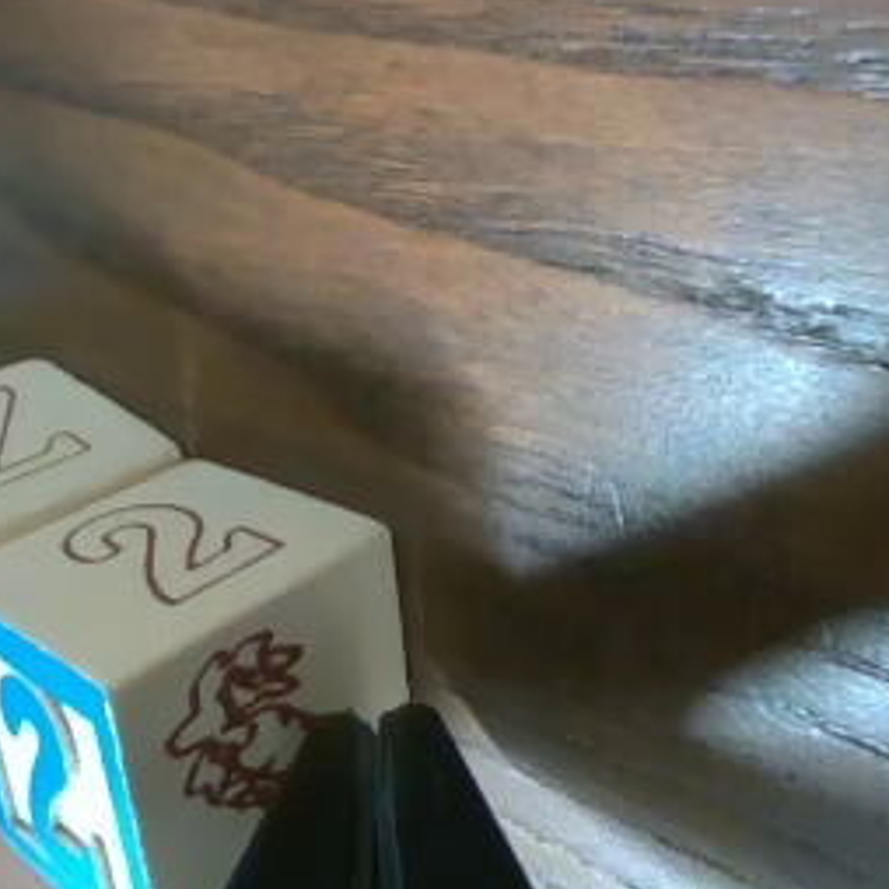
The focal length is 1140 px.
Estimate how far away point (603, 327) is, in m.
0.08
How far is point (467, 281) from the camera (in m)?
0.08
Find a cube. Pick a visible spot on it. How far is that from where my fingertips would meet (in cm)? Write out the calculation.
Where the fingertips would meet: at (358, 796), depth ≈ 9.5 cm
Cube: at (180, 624), depth ≈ 8.7 cm
Forward = object depth - fingertip depth = 8.7 - 9.5 = -0.8 cm
Right of the fingertips ≈ -1.4 cm
Down from the fingertips ≈ -1.6 cm
Distance = sqrt(forward^2 + right^2 + down^2) = sqrt((-0.8)^2 + (-1.4)^2 + (-1.6)^2) = 2.3 cm
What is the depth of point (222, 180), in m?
0.10
